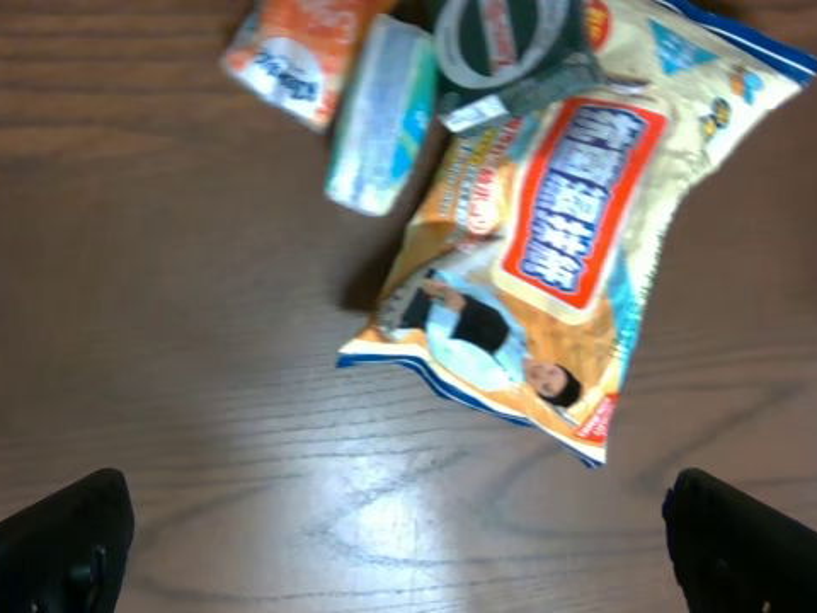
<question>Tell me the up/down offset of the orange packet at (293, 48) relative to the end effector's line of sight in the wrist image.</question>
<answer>Up: 6.8 cm.</answer>
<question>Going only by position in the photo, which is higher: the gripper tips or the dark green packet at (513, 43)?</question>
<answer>The dark green packet at (513, 43).</answer>
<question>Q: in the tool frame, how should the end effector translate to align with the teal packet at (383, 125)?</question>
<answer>Left: 0.3 cm, up: 4.1 cm.</answer>
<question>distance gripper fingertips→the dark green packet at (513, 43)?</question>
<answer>18.8 cm.</answer>
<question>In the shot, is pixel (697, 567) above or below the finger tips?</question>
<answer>Below.</answer>
